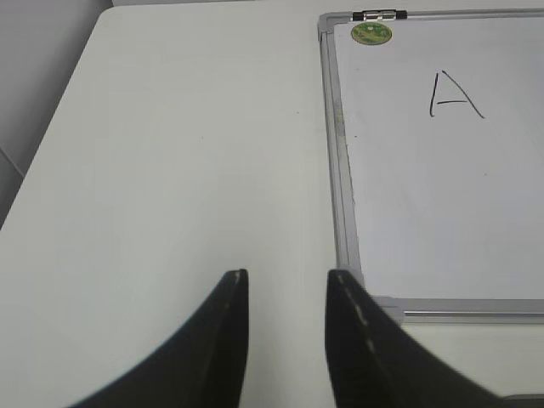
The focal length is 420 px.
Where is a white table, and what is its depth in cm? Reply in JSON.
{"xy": [187, 152], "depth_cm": 47.6}
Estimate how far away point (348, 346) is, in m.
0.089
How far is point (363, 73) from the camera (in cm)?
54.8
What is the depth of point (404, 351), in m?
0.077
